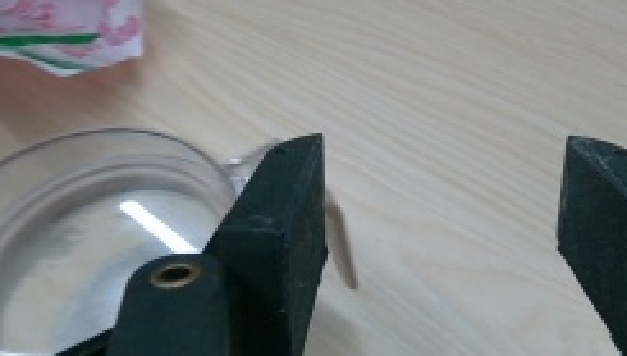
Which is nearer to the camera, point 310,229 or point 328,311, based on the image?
point 310,229

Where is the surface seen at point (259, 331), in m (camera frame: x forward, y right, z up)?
(0.077, -0.007, -0.020)

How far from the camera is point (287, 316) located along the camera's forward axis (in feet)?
0.25

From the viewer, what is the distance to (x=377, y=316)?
24.1cm

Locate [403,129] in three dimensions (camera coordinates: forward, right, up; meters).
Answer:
(0.310, 0.051, 0.027)

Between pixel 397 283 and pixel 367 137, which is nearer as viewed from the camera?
pixel 397 283

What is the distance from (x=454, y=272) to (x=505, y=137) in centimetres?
9.2

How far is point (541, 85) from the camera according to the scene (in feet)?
1.06

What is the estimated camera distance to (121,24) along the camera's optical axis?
13.31 inches

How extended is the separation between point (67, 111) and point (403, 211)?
0.21 meters

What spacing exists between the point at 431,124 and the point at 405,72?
0.155 ft

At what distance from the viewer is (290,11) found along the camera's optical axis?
39.4cm

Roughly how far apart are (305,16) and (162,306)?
13.64 inches

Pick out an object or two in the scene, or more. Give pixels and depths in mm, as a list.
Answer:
- bag (14,11): 344 mm
- jar (57,231): 189 mm

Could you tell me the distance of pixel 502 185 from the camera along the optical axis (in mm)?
278

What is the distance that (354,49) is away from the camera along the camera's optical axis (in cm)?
36.0

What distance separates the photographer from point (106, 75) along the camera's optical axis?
0.36m

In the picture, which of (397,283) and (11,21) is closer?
(397,283)
